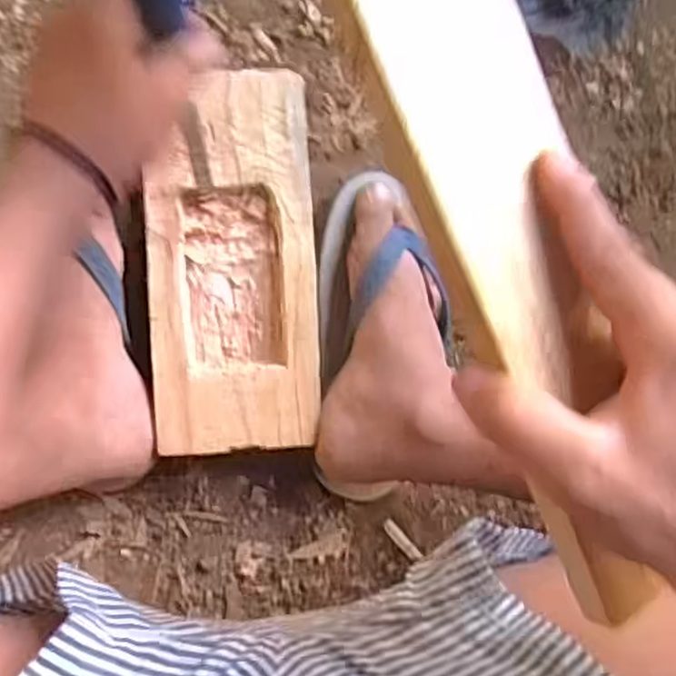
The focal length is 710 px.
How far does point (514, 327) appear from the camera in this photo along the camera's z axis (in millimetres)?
248

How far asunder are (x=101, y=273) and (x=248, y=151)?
0.133 m

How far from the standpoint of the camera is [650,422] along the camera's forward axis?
0.230m

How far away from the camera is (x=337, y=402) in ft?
1.633

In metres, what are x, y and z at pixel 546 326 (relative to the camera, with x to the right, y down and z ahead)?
(0.075, -0.004, 0.254)

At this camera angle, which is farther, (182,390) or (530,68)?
(182,390)

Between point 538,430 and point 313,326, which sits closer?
point 538,430

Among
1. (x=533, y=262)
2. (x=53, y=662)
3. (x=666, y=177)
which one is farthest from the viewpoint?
(x=666, y=177)

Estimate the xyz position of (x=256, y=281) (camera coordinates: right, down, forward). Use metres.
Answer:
(-0.059, -0.041, 0.520)

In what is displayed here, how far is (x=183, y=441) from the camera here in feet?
1.620

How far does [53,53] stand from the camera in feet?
1.023

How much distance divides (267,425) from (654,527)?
1.023ft

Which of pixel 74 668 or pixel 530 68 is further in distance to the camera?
pixel 74 668

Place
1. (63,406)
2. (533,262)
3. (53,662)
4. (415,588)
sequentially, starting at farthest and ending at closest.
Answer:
(63,406) > (415,588) > (53,662) > (533,262)

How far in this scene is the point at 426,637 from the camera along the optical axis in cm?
34.7

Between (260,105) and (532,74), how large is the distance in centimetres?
27.6

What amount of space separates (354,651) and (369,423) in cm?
16.8

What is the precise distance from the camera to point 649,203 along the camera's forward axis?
600 mm

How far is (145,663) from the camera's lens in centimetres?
32.1

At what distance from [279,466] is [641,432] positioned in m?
0.360

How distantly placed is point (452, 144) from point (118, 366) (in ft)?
1.004

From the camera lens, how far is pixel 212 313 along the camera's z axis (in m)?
0.516

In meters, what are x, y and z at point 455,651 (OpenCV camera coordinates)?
(0.057, 0.152, 0.346)
